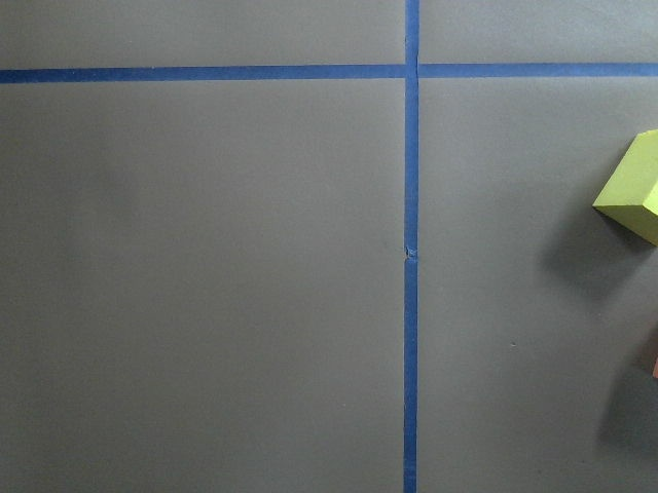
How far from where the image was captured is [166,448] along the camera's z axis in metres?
0.371

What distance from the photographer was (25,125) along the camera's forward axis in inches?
13.97

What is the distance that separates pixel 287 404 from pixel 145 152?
0.218 metres

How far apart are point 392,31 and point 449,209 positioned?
0.136 meters

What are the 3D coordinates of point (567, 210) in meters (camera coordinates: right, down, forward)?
(0.176, -0.029, 0.355)

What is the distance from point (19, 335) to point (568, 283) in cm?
41.9

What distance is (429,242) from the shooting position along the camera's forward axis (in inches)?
14.09

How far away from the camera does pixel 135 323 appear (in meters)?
0.365

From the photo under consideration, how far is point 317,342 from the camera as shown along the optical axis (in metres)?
0.364

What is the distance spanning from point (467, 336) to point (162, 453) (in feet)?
0.826

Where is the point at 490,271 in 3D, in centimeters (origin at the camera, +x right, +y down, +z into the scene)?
(12.1, 1.7, 35.9)

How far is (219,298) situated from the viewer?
14.27 inches

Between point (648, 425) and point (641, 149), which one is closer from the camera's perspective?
point (641, 149)

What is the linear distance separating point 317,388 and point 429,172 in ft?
0.606

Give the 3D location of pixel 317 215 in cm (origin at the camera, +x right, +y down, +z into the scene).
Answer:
(-0.9, -2.6, 35.7)

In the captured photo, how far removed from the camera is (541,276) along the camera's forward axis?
0.359m

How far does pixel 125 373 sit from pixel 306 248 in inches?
6.68

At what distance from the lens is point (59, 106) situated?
35.4 cm

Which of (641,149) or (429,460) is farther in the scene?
(429,460)

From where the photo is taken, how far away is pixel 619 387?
1.193 feet
